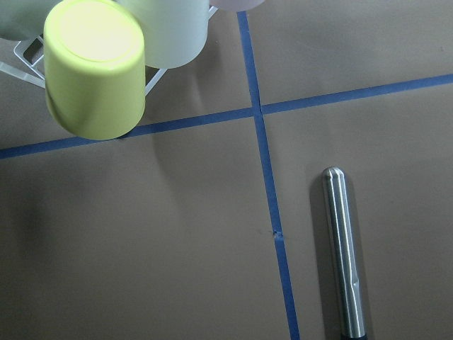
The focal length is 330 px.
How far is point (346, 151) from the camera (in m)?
0.348
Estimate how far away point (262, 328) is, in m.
0.351
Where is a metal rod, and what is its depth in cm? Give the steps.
Pixel: (335, 195)
Endpoints: (333, 254), (354, 252)
Size in the image = √((354 - 333)² + (254 - 252)²) = 21 px
Real size ≈ 2.1 cm
Distance = focal length · real size / size in the image = 330 · 2.1 / 21 = 33.0 cm
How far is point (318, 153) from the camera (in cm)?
34.8
